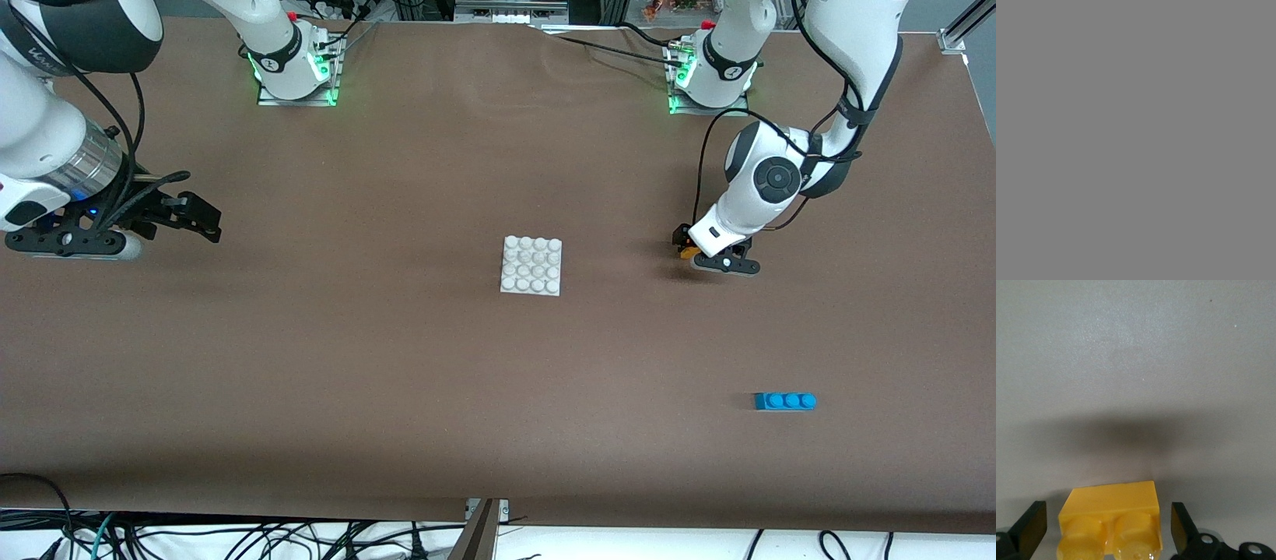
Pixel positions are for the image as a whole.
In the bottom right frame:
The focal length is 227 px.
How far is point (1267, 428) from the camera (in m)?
0.163
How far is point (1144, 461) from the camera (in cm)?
16.8
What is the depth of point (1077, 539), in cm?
11.6
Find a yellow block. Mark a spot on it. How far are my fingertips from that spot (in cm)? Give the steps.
Where the fingertips would meet: at (1109, 508), depth ≈ 16.4 cm
Yellow block: at (1110, 513), depth ≈ 13.4 cm
Forward = object depth − fingertip depth = 13.4 − 16.4 = -3.0 cm
Right of the fingertips ≈ 0.2 cm
Down from the fingertips ≈ -0.8 cm
Distance = √(forward² + right² + down²) = √((-3.0)² + 0.2² + (-0.8)²) = 3.1 cm
